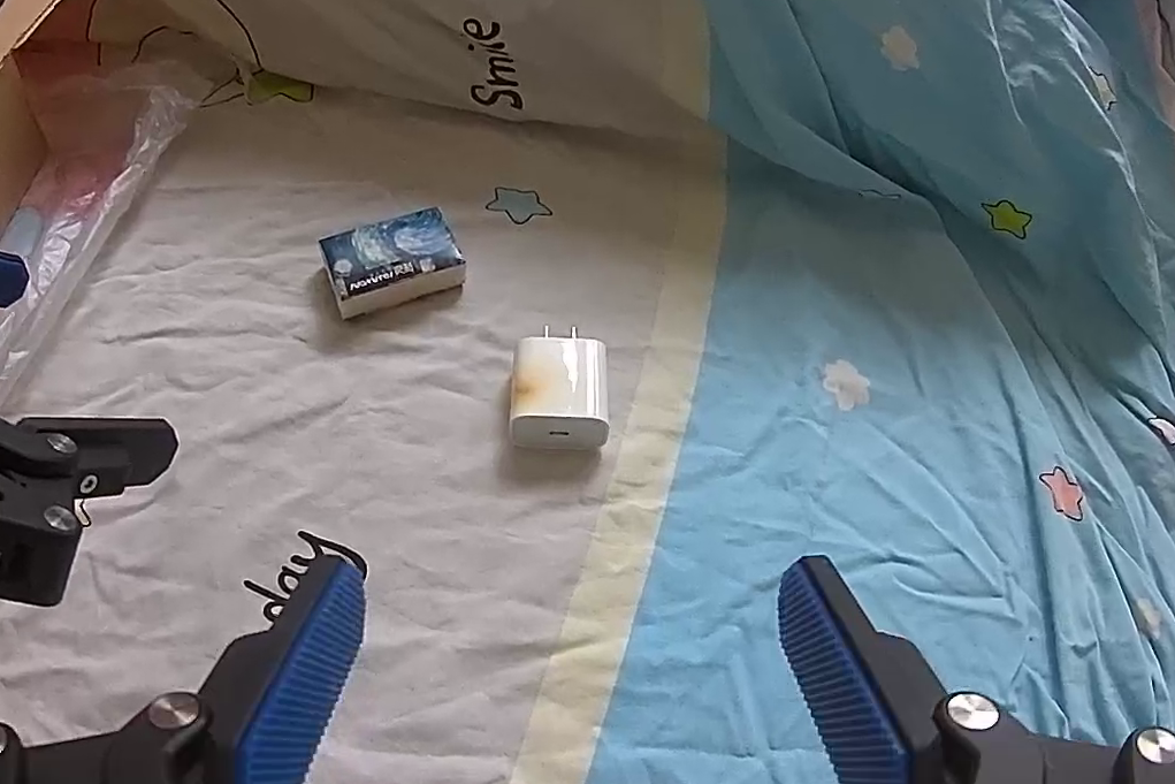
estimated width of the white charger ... 4.0 centimeters
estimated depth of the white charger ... 29.8 centimeters
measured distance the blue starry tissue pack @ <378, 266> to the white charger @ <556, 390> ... 10.7 centimeters
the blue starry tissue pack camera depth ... 32.4 centimeters
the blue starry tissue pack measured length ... 6.4 centimeters
